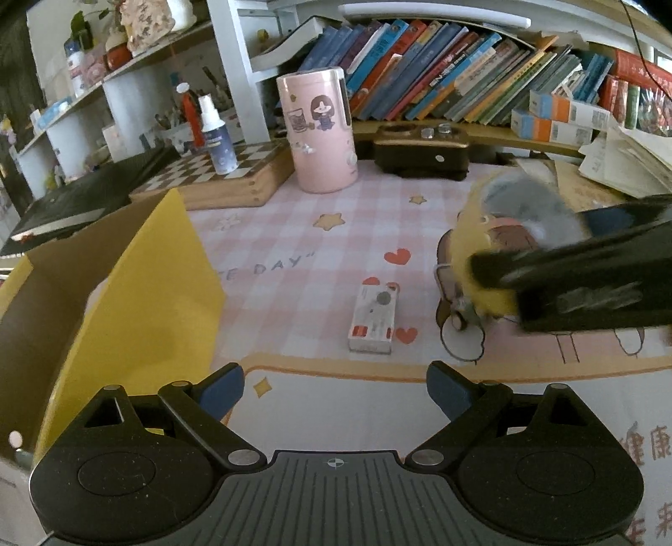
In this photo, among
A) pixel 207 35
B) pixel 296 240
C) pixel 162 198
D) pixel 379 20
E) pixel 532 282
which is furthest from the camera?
pixel 207 35

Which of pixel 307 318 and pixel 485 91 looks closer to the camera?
pixel 307 318

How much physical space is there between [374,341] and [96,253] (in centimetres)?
27.1

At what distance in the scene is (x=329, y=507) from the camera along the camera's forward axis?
4.6cm

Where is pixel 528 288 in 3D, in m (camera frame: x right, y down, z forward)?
(0.067, -0.001, 0.095)

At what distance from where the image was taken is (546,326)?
90 mm

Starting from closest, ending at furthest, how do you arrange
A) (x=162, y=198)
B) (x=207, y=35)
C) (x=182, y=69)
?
(x=162, y=198) < (x=207, y=35) < (x=182, y=69)

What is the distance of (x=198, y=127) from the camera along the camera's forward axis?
0.51m

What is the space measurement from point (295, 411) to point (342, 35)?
0.56 m

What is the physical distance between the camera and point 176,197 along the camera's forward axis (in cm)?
21.0

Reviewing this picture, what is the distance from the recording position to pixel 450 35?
1.185 feet

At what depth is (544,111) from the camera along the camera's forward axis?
1.182 feet

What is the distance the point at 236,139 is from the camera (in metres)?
0.64

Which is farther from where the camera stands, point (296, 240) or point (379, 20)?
point (379, 20)

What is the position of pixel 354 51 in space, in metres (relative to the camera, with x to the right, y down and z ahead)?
(0.028, -0.406, 0.423)

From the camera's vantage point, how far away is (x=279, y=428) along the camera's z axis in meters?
0.19

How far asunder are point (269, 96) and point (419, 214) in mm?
368

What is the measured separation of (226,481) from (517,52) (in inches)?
24.66

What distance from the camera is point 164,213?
0.19 m

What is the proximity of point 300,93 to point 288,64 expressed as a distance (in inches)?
10.67

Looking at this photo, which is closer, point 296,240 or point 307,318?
point 307,318

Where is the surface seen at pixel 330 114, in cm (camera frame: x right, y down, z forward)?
(-0.8, -21.1, 33.7)

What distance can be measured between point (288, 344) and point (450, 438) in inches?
7.38
